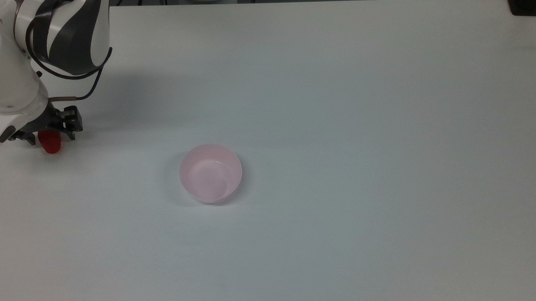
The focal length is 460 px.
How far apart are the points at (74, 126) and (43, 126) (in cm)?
7.5
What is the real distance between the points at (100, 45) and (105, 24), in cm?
3.2
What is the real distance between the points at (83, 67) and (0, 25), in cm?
11.6
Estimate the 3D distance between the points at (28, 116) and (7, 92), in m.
0.086
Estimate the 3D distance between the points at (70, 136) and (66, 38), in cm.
30.3
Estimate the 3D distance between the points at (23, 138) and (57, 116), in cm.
10.3
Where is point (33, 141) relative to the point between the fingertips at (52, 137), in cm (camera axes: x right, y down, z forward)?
-3.3, 0.8, -1.4
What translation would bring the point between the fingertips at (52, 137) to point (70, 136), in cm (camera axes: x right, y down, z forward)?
4.2, -0.1, -1.9
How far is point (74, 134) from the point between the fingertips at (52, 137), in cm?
4.9
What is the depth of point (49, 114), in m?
0.791
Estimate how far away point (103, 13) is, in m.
0.672
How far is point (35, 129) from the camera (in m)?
0.791
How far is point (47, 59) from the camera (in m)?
0.674
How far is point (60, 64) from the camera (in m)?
0.674
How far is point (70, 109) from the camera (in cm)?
84.3
